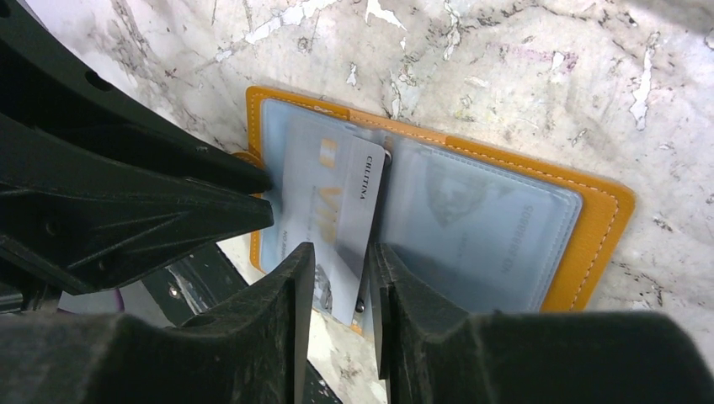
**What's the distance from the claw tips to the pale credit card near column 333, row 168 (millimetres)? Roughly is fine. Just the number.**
33

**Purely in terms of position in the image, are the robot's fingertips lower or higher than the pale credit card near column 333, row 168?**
lower

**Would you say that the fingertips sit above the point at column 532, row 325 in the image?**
yes

